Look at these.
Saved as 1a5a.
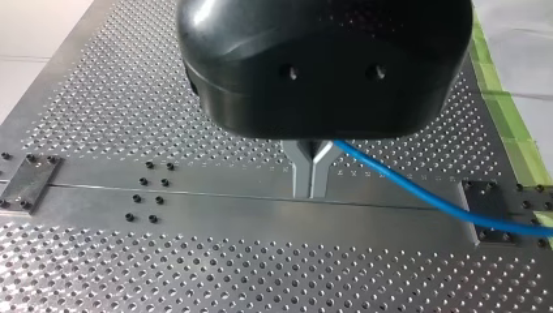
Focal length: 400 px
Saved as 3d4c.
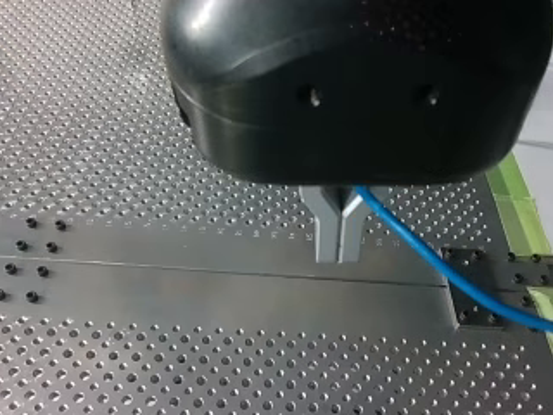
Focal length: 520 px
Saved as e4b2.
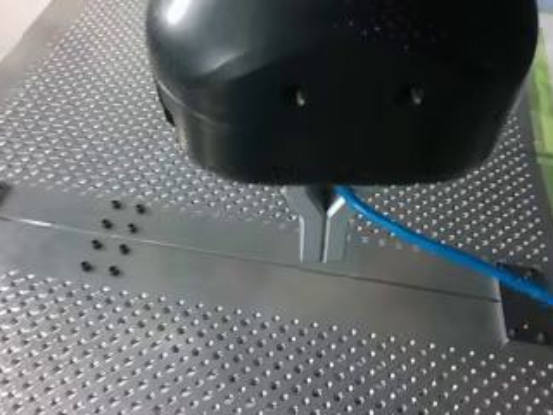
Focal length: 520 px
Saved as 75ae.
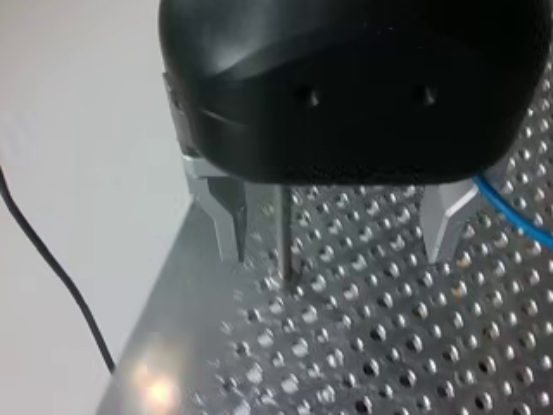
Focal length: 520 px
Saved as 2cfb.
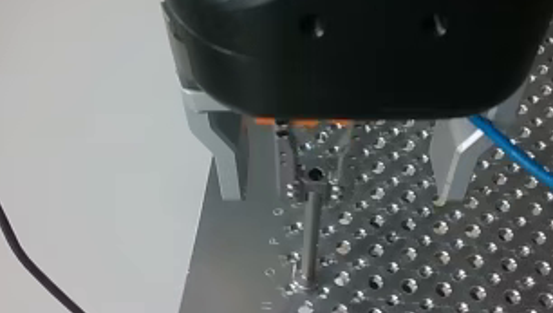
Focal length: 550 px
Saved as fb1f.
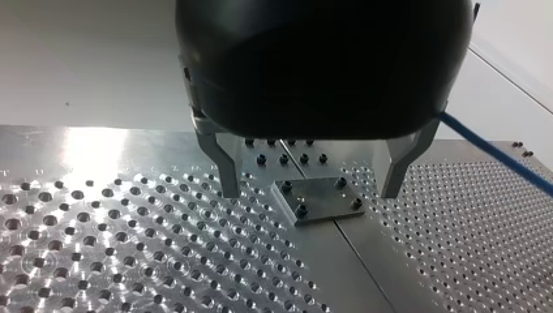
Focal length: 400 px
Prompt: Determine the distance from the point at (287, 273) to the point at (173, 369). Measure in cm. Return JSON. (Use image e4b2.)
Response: {"answer_cm": 15.7}

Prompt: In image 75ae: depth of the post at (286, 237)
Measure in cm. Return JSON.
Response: {"answer_cm": 26.8}

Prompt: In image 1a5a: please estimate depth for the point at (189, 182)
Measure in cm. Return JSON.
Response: {"answer_cm": 55.8}

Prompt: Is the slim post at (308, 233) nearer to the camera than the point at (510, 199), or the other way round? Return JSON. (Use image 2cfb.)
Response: {"answer": "slim post at (308, 233)"}

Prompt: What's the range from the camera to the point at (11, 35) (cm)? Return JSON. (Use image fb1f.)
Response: {"answer_cm": 144.3}

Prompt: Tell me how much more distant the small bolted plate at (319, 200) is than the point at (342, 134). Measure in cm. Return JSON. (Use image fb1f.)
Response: {"answer_cm": 30.3}

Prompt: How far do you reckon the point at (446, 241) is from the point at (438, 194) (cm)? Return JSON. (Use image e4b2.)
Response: {"answer_cm": 7.8}

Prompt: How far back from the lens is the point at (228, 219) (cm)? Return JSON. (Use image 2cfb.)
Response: {"answer_cm": 34.9}

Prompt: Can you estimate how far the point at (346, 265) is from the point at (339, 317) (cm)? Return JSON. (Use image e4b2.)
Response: {"answer_cm": 6.8}

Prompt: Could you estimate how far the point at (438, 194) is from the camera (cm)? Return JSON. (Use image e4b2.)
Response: {"answer_cm": 67.3}

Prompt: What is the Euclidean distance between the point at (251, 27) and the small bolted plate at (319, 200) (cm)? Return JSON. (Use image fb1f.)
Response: {"answer_cm": 33.0}

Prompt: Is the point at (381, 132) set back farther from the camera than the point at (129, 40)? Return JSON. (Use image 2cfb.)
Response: {"answer": false}

